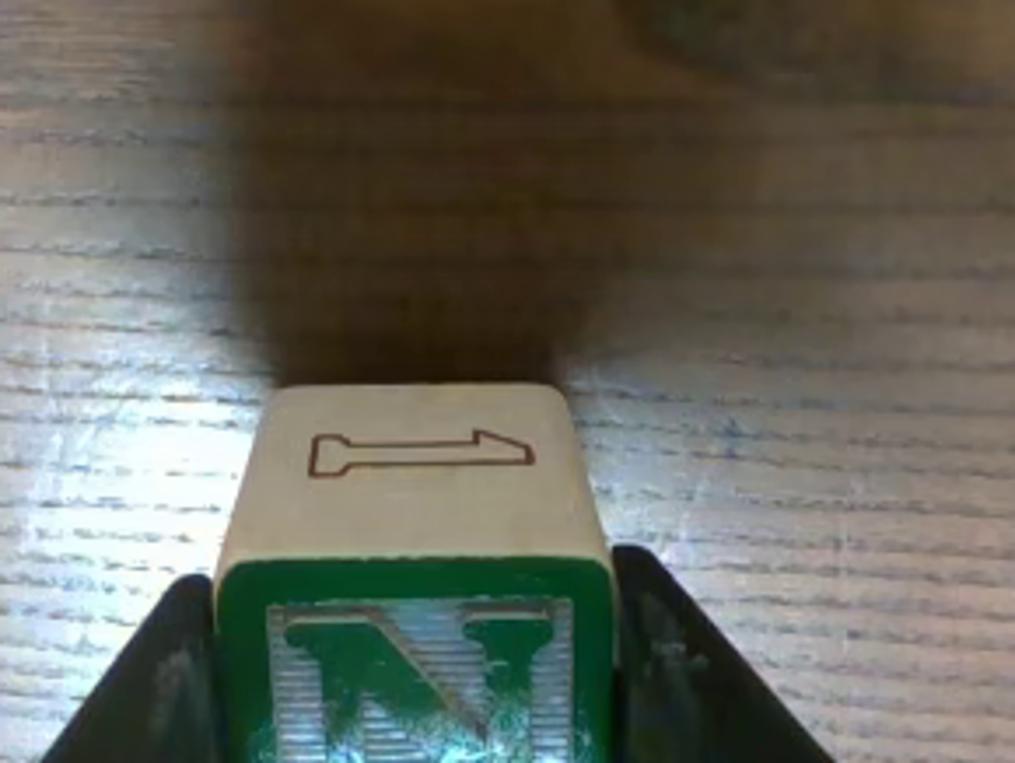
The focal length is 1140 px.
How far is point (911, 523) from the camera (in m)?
0.121
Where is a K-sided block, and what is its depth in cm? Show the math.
Location: (418, 617)
Edge pixels: (218, 628), (610, 628)
Apparent size = 610 - 218 = 392 px
Real size ~ 2.8 cm
Distance = focal length * real size / apparent size = 1140 * 2.8 / 392 = 8.1 cm
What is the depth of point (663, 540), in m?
0.123
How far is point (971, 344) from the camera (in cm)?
11.6
